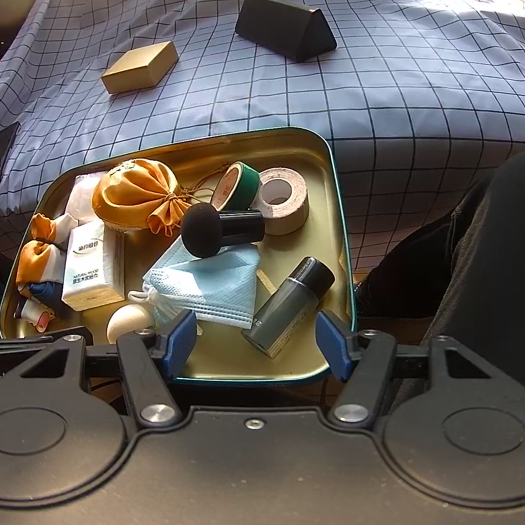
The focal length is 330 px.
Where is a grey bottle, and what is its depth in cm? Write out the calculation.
Location: (288, 304)
Opposite edges: (255, 346), (325, 265)
Span in the image = √((325 − 255)² + (346 − 265)²) = 107 px
Physical span ≈ 7.1 cm
Depth = focal length × physical span ÷ span in the image = 330 × 7.1 ÷ 107 = 21.9 cm
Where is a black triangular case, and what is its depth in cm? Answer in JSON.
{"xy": [284, 29], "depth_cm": 36.5}
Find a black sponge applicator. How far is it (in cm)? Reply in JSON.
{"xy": [204, 228], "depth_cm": 22.0}
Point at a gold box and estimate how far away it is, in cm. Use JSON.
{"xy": [141, 67], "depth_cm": 38.4}
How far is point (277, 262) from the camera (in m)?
0.251
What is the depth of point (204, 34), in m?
0.493
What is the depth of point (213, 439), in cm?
5.0
